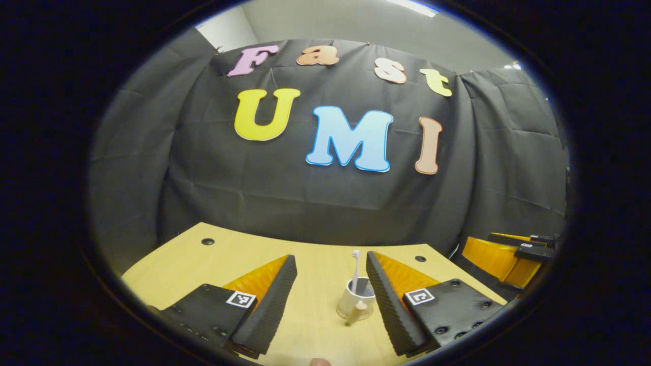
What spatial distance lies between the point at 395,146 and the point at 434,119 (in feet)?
0.958

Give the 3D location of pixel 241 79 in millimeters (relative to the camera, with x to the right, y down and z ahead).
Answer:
(-431, -625, 580)

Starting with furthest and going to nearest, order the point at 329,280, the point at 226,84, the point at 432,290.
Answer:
the point at 226,84 → the point at 329,280 → the point at 432,290

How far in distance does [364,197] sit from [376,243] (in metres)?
0.268

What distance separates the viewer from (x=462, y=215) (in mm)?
648

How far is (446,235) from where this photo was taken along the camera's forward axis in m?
0.684

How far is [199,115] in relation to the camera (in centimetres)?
59.9

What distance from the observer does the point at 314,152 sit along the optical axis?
0.637m

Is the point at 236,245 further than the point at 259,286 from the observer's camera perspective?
Yes

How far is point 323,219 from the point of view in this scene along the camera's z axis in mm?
683

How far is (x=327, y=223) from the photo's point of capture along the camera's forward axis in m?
0.686

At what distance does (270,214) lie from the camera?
67.8 cm

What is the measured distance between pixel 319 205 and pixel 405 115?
61.1 centimetres

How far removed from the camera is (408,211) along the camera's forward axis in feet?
2.222

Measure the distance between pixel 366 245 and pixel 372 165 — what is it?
42.5cm

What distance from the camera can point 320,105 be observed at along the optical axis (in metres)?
0.612

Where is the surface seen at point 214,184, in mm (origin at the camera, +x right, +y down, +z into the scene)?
(-528, -8, 653)

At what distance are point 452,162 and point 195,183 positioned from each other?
4.232 feet

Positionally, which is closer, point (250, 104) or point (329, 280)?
point (329, 280)

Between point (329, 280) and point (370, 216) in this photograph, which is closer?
point (329, 280)

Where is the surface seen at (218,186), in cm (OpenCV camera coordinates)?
(-50.5, 0.0, 65.5)

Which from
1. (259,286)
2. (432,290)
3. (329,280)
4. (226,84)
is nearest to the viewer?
(432,290)

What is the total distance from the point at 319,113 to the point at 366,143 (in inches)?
9.53
